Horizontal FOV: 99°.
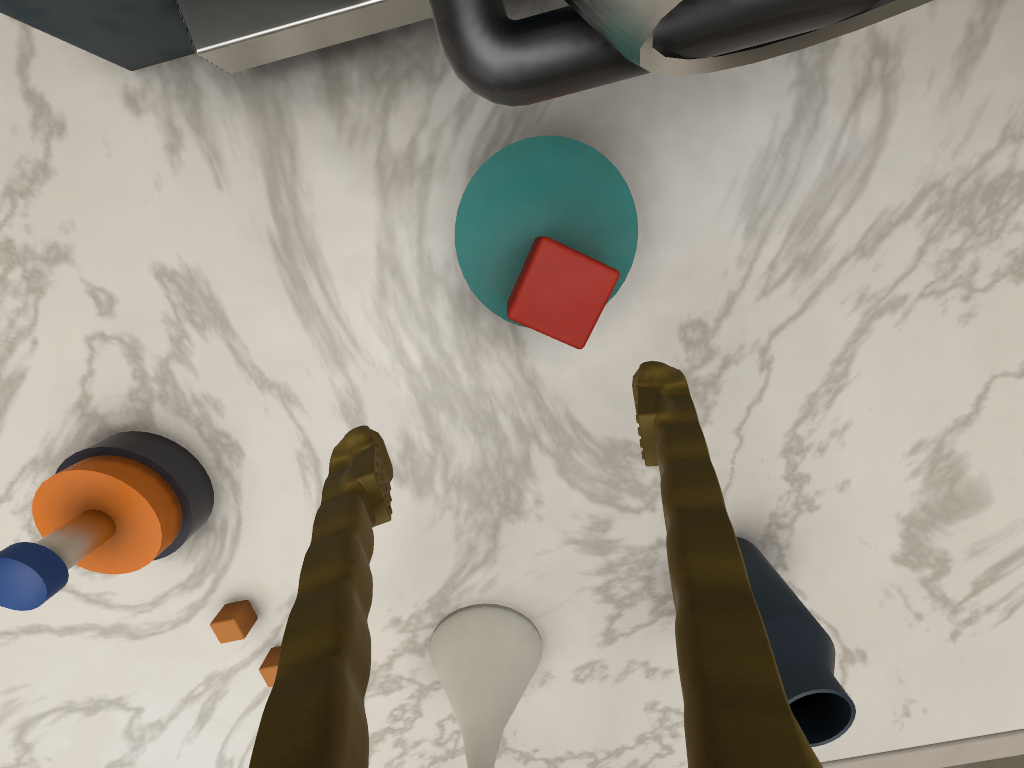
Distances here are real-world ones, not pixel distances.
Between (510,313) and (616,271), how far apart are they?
0.192 ft

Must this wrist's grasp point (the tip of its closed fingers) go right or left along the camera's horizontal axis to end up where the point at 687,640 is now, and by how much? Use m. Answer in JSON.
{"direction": "right", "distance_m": 0.026}

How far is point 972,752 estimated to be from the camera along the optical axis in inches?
19.17

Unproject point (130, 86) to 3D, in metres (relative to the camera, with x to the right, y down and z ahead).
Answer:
(-0.242, -0.189, 0.278)

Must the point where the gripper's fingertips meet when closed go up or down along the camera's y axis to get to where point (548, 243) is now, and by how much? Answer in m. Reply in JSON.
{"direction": "up", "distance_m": 0.086}

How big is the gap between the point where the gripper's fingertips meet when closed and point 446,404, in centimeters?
18.3

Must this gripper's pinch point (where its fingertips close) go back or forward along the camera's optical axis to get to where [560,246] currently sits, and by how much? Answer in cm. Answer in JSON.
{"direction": "forward", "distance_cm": 4.8}

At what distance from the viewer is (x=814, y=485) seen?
377 mm

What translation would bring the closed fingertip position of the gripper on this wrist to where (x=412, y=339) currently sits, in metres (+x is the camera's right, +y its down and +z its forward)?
(-0.074, -0.049, 0.159)

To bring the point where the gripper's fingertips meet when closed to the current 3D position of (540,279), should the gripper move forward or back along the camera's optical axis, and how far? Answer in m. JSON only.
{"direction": "forward", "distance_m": 0.053}

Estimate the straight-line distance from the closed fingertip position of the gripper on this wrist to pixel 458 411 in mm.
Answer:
183

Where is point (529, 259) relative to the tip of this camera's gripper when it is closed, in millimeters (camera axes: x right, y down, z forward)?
(10, -81, 61)

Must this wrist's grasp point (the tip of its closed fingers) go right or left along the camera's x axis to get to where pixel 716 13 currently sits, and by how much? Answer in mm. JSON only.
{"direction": "right", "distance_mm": 54}

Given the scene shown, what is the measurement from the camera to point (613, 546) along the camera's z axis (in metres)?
0.394

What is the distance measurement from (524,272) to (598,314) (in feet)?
0.147

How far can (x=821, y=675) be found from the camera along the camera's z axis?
0.915ft

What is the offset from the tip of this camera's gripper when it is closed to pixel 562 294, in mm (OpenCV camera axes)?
(27, -62, 55)

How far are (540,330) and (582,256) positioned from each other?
4.3 cm

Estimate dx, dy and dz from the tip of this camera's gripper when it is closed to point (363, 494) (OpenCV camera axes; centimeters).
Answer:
(-4.4, 1.9, -3.8)

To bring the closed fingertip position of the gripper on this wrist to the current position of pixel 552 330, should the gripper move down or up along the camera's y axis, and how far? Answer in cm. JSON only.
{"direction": "up", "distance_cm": 4.4}
